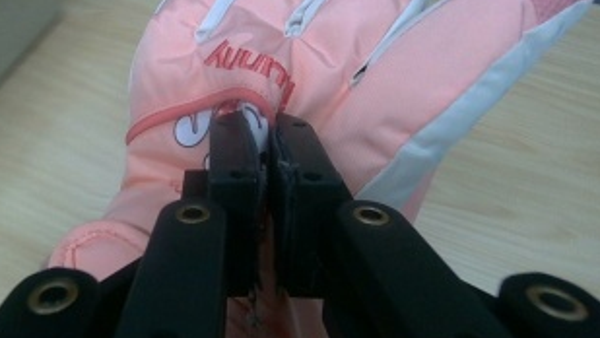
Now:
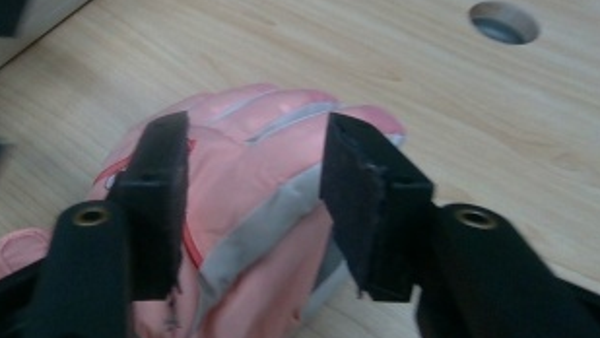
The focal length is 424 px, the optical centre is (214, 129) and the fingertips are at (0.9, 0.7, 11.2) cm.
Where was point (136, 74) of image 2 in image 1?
[88, 113]
